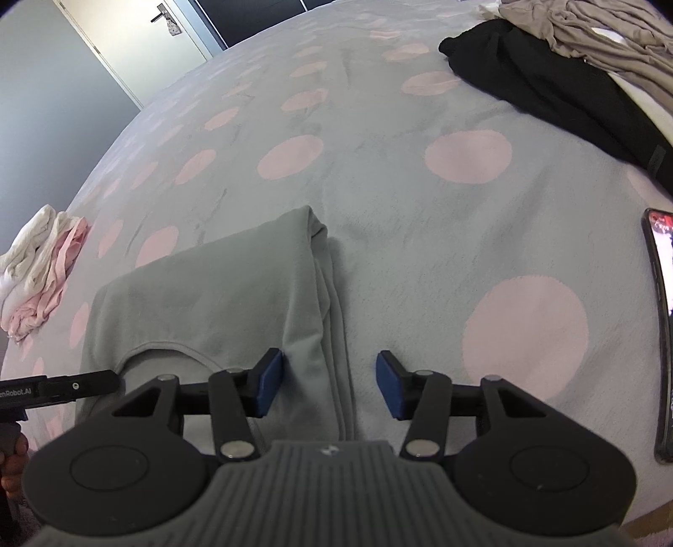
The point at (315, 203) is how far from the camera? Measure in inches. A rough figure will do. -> It's 10in away.
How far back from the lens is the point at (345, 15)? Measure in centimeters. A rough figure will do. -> It's 70cm away.
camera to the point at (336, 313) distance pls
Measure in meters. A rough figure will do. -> The depth is 0.19m.
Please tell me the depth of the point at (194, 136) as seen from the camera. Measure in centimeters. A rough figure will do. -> Approximately 49cm.
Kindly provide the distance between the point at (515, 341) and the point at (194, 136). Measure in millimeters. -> Approximately 572mm.
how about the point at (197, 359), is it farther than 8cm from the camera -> Yes.
